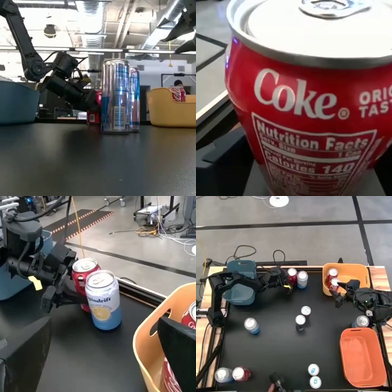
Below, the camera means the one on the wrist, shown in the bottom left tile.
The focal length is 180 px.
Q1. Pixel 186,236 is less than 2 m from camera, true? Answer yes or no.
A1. no

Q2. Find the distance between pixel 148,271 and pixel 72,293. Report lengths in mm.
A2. approx. 1723 mm

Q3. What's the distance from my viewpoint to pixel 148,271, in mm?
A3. approx. 1978 mm

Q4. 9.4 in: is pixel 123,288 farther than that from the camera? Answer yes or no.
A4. yes

